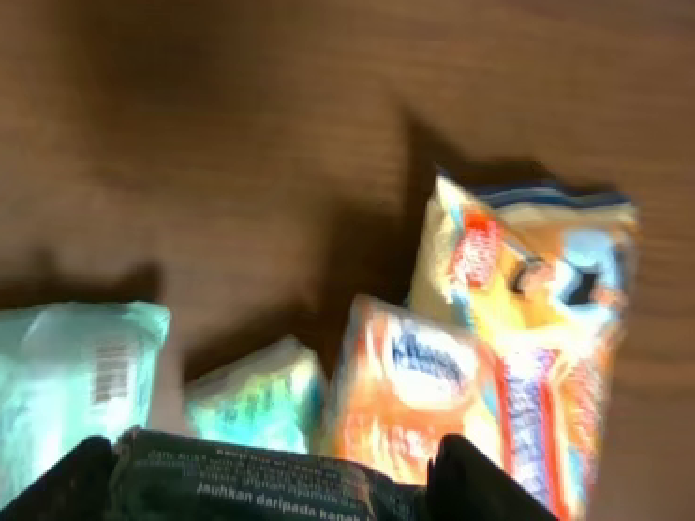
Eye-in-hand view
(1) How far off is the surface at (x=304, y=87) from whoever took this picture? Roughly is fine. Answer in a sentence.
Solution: In this image, the depth of the surface at (x=304, y=87) is roughly 25 cm.
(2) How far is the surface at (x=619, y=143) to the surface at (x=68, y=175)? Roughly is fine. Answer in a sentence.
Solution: The direct distance between the surface at (x=619, y=143) and the surface at (x=68, y=175) works out to 26 cm.
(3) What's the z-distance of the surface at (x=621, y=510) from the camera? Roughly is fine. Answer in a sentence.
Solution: The depth of the surface at (x=621, y=510) is 36 cm.
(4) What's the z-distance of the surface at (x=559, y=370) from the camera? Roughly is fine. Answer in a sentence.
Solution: From the viewpoint of this photo, the surface at (x=559, y=370) is 29 cm away.
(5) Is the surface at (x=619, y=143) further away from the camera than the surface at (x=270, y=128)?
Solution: yes
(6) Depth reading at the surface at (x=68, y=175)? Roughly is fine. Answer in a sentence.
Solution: The z-distance from the camera to the surface at (x=68, y=175) is 21 cm.
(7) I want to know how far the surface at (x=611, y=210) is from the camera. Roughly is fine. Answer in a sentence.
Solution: The surface at (x=611, y=210) lies at roughly 30 cm from the camera.
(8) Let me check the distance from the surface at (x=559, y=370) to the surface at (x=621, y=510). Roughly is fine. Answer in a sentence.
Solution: Going straight from the surface at (x=559, y=370) to the surface at (x=621, y=510) covers 13 cm.
